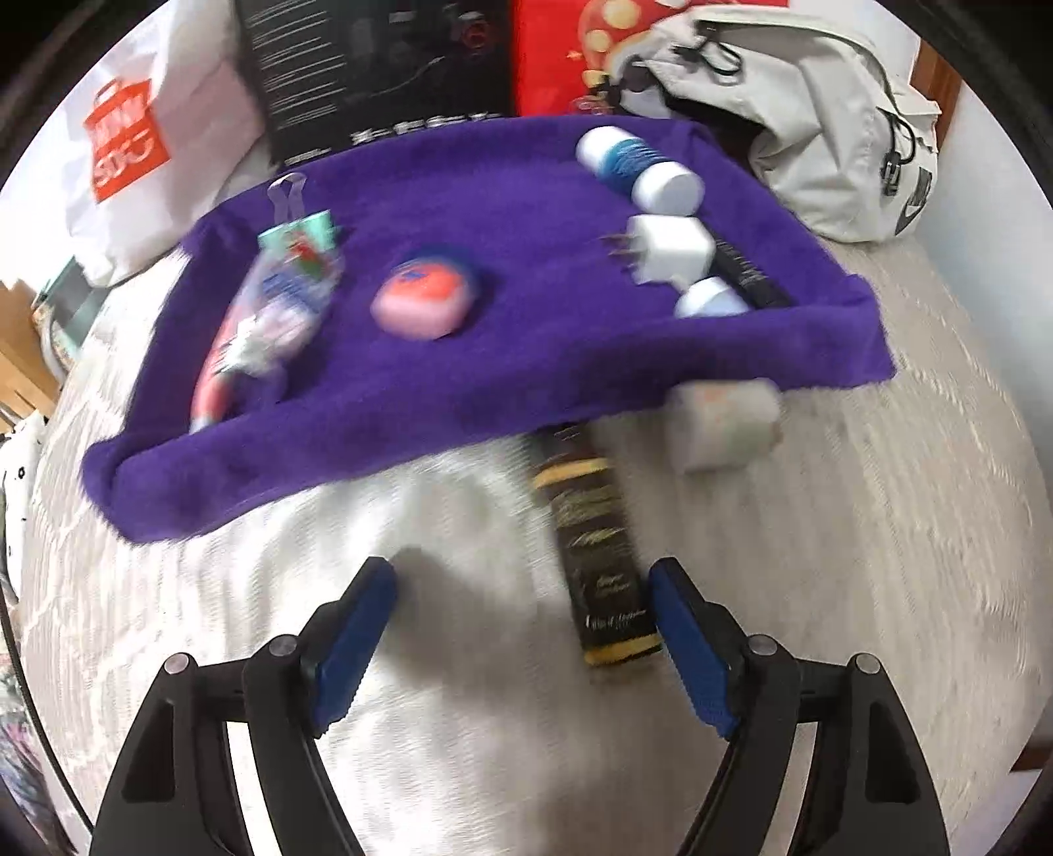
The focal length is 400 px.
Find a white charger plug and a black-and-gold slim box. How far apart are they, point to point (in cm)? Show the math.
White charger plug: at (668, 250), depth ~ 14.4 cm
Black-and-gold slim box: at (603, 560), depth ~ 11.0 cm
Offset across the image ~ 12.2 cm
Depth offset = 14.4 - 11.0 = 3.4 cm
Total distance = sqrt(offset across the image**2 + depth offset**2) = sqrt(12.2**2 + 3.4**2) = 12.7 cm
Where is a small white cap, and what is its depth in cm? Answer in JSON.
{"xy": [708, 300], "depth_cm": 13.4}
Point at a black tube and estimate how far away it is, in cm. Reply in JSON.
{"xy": [751, 277], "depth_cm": 15.4}
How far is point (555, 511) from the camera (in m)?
0.122
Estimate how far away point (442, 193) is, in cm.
20.2
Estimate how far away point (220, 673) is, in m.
0.061
